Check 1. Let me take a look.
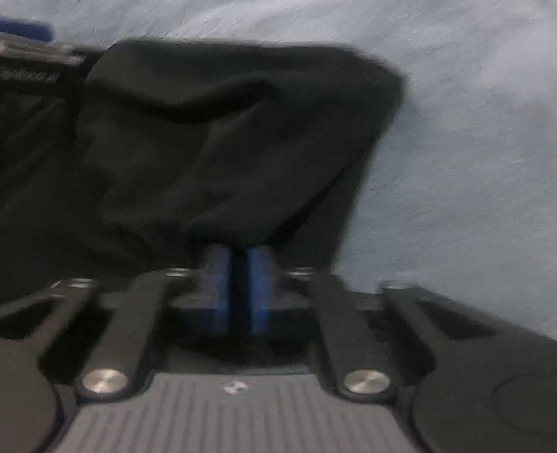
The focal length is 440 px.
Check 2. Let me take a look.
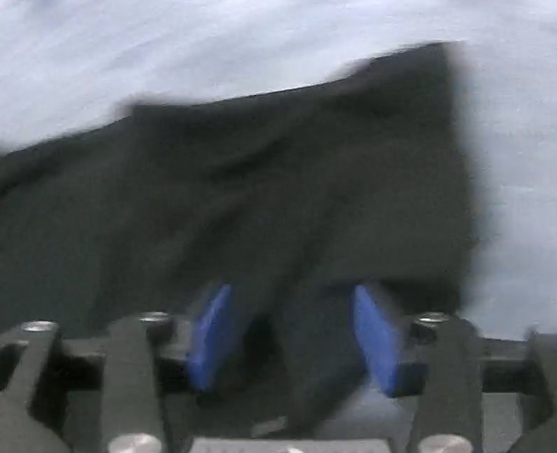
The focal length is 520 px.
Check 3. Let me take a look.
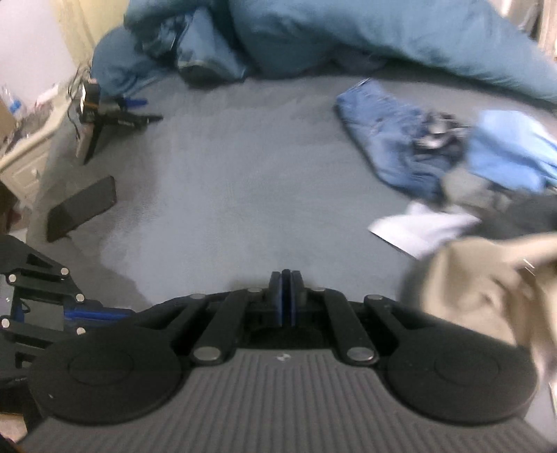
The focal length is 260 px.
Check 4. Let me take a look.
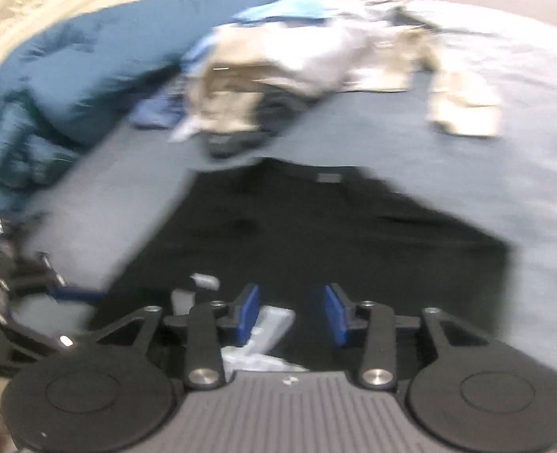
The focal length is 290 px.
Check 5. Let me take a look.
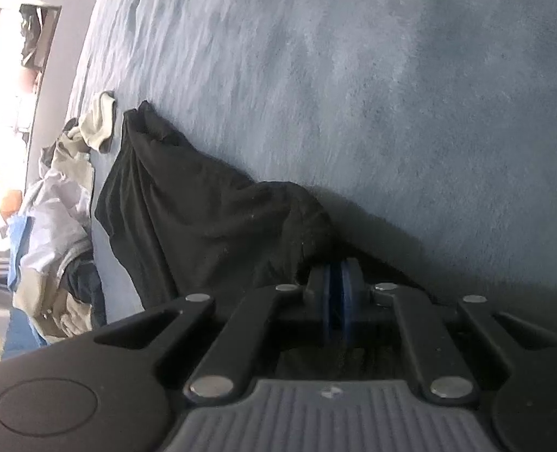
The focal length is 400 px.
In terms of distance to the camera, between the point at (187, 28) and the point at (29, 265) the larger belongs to the point at (29, 265).
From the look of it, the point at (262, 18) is 26.9 cm from the camera.
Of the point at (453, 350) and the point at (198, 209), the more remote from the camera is the point at (198, 209).
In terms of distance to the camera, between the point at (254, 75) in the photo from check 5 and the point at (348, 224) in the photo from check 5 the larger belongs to the point at (254, 75) in the photo from check 5.
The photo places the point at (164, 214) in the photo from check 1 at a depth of 14.6 cm.
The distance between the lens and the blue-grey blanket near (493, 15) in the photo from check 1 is 19.0 cm.
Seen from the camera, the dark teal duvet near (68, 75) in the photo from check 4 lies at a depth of 62.5 cm.
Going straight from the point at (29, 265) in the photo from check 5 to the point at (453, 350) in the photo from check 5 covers 85.5 cm.
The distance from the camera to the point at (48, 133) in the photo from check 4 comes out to 61.3 cm.
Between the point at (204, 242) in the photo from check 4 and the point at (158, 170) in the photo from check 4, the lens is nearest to the point at (204, 242) in the photo from check 4.
